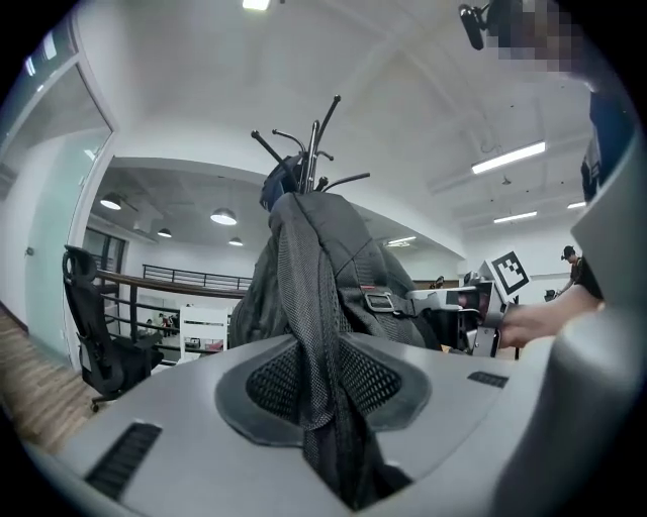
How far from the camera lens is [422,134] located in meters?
1.942

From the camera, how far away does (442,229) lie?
334.6cm

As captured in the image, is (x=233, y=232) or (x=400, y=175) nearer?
(x=400, y=175)

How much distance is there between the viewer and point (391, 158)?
2.420 metres

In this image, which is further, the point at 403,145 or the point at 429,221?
the point at 429,221

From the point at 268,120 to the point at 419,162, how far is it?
2858 millimetres

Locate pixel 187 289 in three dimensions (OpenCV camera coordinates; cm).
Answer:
(-112.8, 26.0, 105.0)

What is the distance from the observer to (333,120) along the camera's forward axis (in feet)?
6.165

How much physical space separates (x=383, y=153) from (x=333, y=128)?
1.055 meters

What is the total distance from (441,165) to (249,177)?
3.699 meters

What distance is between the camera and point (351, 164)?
79.81 inches

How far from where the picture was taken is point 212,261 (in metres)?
5.800

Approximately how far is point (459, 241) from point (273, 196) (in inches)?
232.67

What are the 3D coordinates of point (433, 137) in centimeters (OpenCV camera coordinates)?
(202.3, -217.4, 192.6)

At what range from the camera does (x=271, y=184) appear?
0.402 m

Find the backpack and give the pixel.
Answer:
(334, 273)

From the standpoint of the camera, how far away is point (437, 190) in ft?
9.935
